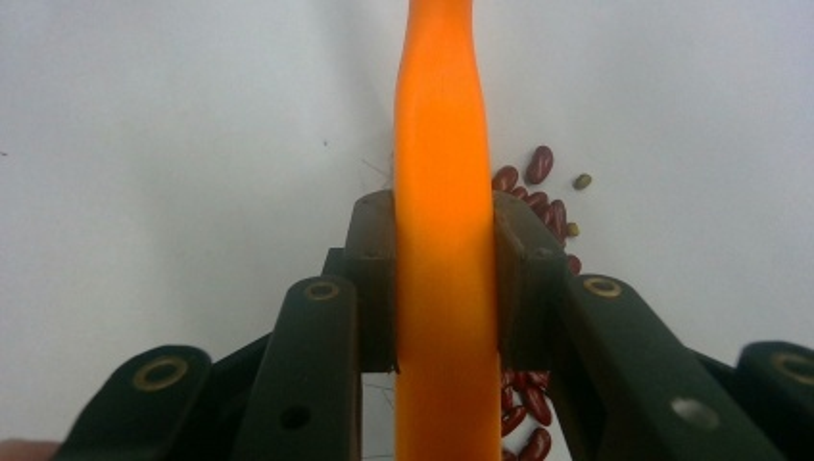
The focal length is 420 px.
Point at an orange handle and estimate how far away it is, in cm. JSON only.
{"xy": [448, 387], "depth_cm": 8.3}
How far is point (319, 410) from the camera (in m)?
0.049
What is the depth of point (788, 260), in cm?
15.6
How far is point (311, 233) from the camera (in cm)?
16.2
